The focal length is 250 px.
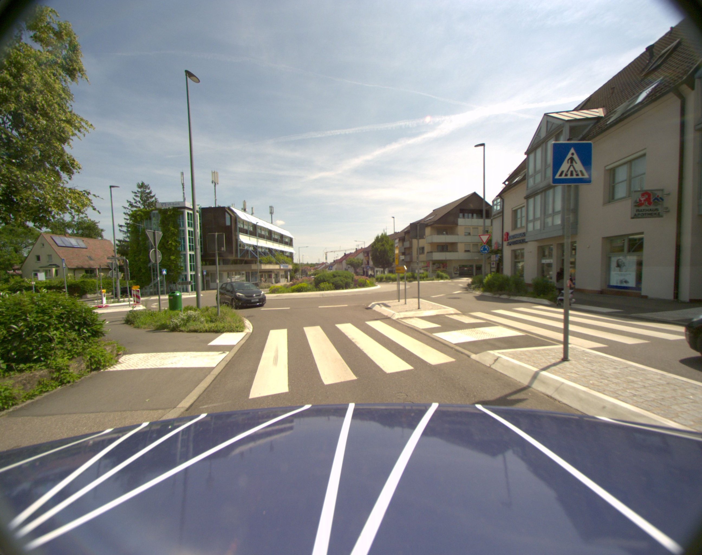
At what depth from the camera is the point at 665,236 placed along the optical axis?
9091mm

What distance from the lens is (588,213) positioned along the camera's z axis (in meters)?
12.5

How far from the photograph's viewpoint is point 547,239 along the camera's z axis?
14.5 m

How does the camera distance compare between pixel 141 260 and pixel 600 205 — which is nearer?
pixel 600 205

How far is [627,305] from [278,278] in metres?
50.1

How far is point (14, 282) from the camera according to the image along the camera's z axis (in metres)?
41.4

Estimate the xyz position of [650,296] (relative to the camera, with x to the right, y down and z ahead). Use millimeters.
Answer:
(11650, 646, 9629)

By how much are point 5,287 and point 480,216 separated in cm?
7839

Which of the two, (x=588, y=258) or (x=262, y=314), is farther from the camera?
(x=588, y=258)

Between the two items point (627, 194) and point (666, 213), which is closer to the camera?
point (666, 213)

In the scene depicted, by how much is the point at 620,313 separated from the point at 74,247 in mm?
74632

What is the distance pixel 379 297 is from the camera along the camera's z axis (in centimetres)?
1651

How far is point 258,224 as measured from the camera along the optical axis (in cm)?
4847

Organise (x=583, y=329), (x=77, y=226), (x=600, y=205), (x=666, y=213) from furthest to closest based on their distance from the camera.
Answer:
(x=600, y=205) → (x=666, y=213) → (x=583, y=329) → (x=77, y=226)

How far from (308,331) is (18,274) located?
70393 mm

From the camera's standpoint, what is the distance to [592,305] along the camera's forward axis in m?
9.73

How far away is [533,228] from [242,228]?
41.7m

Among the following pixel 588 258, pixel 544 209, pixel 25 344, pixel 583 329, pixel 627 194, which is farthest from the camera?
pixel 544 209

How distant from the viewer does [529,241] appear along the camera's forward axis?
16.3 metres

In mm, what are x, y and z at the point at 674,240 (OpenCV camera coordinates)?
(11533, -1413, 8829)

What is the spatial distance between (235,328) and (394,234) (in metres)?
69.0

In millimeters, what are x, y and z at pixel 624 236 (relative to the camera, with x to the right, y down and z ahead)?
(11765, -1889, 10666)

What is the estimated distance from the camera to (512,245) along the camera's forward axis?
772 inches
